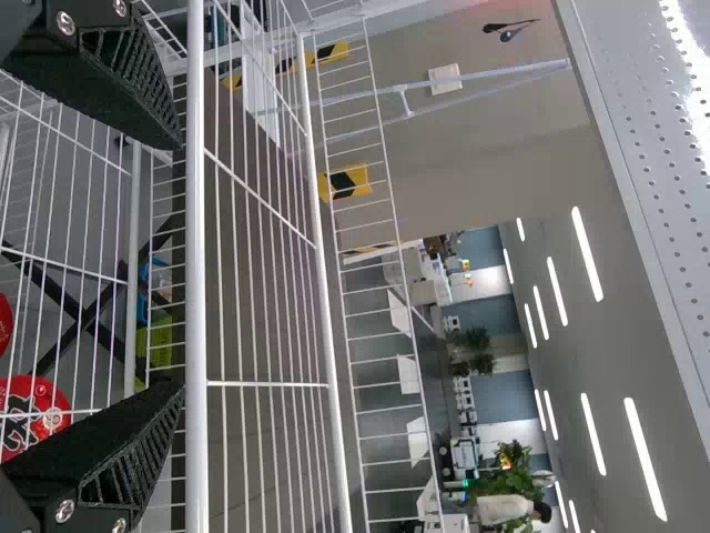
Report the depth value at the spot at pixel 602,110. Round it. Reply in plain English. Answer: Close to 49 centimetres.
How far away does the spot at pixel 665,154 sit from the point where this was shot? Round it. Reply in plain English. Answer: It's about 46 centimetres away.
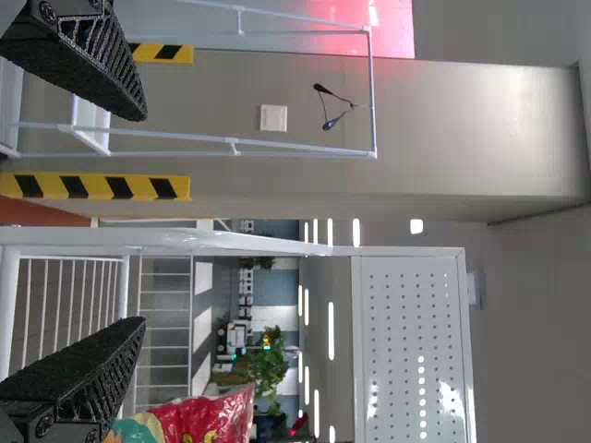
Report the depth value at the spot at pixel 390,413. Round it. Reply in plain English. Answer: Close to 54 centimetres.
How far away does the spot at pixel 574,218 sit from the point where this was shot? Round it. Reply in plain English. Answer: It's about 181 centimetres away.
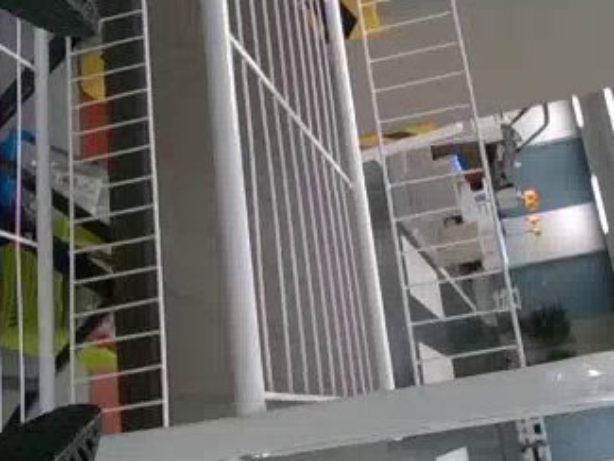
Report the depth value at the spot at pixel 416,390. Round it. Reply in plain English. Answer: Close to 28 centimetres.
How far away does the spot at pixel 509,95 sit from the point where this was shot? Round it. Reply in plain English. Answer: It's about 228 centimetres away.
